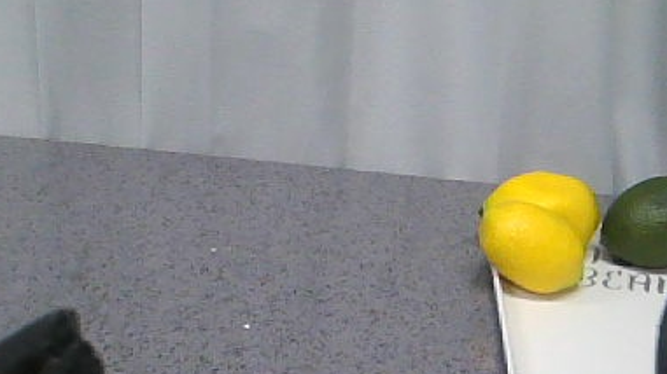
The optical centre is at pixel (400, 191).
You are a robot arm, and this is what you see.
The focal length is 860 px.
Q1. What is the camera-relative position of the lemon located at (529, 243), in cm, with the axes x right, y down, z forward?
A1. (8.7, 3.5, 57.6)

